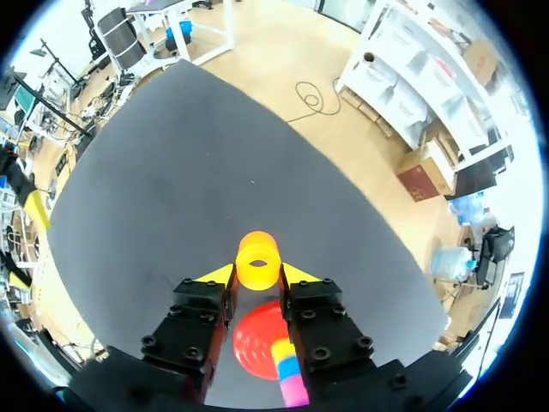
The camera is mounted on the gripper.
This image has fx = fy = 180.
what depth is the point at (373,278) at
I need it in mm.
266 millimeters
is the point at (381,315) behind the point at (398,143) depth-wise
no
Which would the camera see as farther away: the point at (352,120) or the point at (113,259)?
the point at (352,120)
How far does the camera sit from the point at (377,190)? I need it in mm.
1102 millimeters
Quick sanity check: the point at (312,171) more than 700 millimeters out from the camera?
no
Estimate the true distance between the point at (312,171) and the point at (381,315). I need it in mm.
323 millimeters
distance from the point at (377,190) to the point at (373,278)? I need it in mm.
1051 millimeters
